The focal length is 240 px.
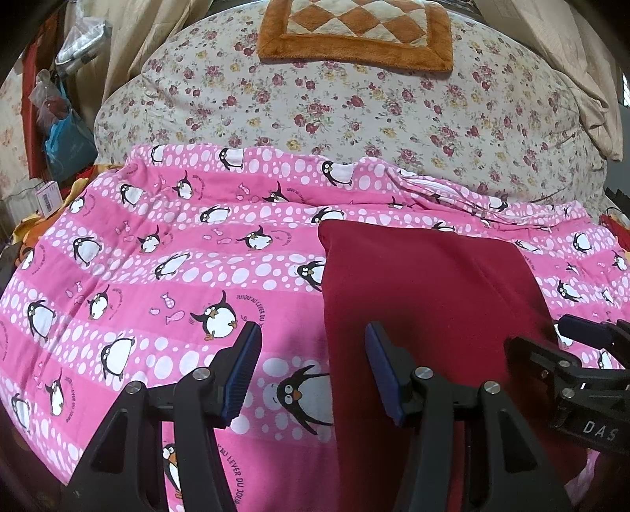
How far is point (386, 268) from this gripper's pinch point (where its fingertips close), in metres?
0.071

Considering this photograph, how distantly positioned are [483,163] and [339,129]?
0.956ft

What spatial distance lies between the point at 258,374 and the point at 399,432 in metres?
0.110

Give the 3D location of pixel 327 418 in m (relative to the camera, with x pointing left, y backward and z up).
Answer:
(-0.008, -0.141, -0.104)

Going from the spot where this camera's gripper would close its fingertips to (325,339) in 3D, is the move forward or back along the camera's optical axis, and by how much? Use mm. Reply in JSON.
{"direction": "forward", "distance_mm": 62}

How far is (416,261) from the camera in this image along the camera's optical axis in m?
0.171

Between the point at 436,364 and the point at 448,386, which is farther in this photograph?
the point at 436,364

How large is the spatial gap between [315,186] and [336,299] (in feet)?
0.879

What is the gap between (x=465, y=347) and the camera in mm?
117

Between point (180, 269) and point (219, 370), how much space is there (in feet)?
0.725

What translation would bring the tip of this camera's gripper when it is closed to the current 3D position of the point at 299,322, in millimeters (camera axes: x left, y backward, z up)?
(13, -75, -16)

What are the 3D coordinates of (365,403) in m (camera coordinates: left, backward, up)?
(-0.026, -0.106, -0.071)

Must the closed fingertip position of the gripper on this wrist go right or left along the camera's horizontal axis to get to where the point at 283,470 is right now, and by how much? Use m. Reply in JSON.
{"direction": "left", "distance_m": 0.020}

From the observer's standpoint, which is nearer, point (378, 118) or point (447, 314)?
point (447, 314)

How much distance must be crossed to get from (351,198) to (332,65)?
0.901 ft

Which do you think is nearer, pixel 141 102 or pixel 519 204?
pixel 519 204

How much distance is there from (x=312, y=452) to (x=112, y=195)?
47.8 centimetres

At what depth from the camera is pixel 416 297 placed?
14.6cm

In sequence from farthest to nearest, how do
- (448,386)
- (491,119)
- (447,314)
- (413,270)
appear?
(491,119) > (413,270) > (447,314) > (448,386)

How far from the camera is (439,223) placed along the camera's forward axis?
35.5 centimetres

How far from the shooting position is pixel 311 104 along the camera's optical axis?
378 mm

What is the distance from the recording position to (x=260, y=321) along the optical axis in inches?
8.06

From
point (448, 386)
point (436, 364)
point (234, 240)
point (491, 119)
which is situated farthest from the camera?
point (491, 119)

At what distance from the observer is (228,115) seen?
0.412 meters

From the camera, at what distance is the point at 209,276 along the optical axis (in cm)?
25.0

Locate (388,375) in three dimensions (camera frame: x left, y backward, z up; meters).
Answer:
(-0.027, -0.079, -0.041)

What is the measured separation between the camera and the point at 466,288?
14.8 centimetres
